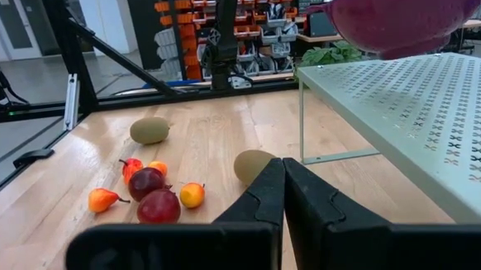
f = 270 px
### Suppose the image is cut down the middle and the two halves trade places. Would the part of the magenta plastic colander bowl @ (397, 17) then sit in the left-hand half?
A: yes
B: no
A

### Which sideways direction, right or left, would not bring the gripper nearer to the dark red round fruit @ (159, 207) as the camera sees it?
A: right
B: left
A

### Rotate the picture 90 degrees clockwise: which edge, top or bottom, is the elongated fruit @ (103, 198) now closer to?
A: top
B: bottom
A

